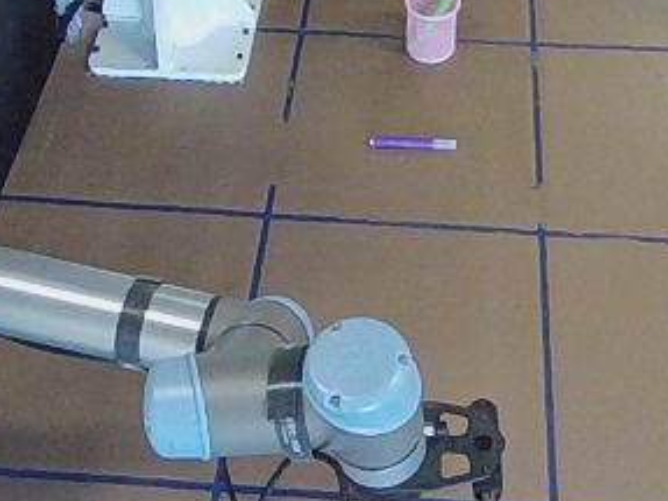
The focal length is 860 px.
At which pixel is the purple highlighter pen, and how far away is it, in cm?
(420, 143), 132.9 cm
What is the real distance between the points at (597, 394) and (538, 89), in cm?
54.5
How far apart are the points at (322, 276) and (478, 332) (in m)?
0.23
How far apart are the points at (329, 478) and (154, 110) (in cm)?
67.6
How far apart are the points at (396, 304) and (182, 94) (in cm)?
52.6
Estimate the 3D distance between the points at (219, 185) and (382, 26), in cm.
43.1
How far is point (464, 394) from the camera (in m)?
1.09
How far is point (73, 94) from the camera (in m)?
1.40
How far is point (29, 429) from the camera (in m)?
1.07
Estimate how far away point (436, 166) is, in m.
1.31
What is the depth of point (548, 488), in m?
1.02
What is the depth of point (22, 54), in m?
1.53
